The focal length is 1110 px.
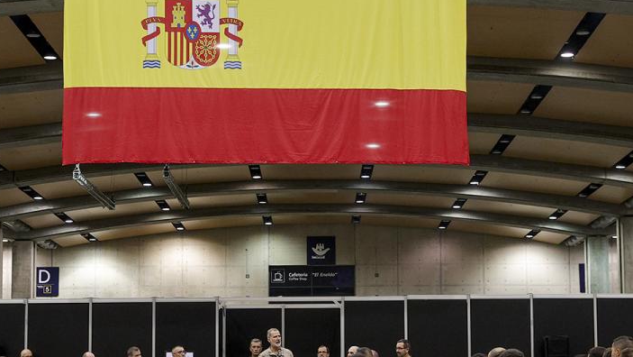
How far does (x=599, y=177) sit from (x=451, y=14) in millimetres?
19808

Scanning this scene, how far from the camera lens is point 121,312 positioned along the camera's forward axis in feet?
61.9

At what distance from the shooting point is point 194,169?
94.7 feet

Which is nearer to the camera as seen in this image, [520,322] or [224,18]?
[224,18]

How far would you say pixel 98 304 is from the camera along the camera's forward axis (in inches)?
747

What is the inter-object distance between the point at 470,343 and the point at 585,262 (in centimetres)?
2067

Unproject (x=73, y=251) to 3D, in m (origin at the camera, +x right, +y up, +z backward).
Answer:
(-8.48, -2.56, -39.14)

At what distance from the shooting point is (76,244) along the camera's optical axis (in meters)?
39.2

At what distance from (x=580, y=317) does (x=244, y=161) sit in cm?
1140

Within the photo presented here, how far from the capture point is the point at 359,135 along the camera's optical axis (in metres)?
8.76

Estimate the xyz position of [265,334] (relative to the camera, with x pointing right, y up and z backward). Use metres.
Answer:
(-0.87, -2.64, -18.90)

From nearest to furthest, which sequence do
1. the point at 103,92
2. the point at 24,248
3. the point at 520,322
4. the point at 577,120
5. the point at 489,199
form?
the point at 103,92 < the point at 520,322 < the point at 577,120 < the point at 489,199 < the point at 24,248

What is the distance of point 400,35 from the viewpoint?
28.8 feet

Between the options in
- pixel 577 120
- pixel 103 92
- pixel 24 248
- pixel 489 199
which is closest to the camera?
pixel 103 92

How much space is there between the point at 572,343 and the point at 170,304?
681 centimetres

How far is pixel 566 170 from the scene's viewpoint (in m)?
27.7

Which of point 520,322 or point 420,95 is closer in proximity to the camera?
point 420,95

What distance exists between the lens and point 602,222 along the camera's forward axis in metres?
35.1

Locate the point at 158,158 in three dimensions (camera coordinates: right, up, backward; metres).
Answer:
(-1.23, 0.16, -8.74)

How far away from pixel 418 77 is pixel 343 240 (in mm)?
29484

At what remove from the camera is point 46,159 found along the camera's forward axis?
2743cm

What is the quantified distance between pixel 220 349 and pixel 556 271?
22.4 m

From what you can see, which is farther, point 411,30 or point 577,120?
point 577,120
